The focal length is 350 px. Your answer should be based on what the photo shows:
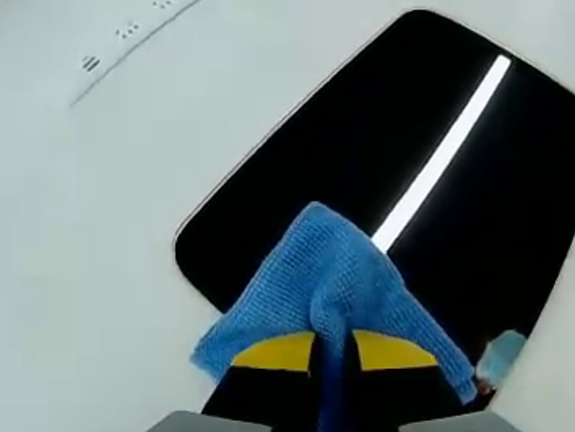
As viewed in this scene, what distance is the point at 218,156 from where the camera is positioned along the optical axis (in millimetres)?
185

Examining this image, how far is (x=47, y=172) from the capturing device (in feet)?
0.676

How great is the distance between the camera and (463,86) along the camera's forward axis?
0.174m

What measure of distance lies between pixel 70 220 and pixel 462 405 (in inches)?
8.71

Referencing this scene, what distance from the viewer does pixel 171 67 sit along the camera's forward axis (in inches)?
8.60

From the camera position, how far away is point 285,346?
102 mm

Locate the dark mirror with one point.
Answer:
[436, 166]

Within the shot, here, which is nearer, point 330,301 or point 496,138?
point 330,301

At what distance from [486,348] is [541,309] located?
0.114 ft

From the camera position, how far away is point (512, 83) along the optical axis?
170mm

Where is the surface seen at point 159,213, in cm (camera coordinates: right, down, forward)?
(-7.0, 0.0, 17.9)

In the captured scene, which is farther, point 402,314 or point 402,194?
point 402,194

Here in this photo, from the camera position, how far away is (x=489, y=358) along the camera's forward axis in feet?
0.413

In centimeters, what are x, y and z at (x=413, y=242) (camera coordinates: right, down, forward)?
(5.7, 1.3, 15.0)

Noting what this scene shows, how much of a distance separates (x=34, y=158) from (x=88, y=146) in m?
0.063

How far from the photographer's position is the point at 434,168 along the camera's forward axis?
0.526 feet

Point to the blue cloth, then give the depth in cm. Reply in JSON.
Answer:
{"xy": [330, 291], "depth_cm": 11.7}

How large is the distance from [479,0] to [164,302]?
1.015 feet

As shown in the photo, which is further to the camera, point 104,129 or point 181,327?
point 104,129
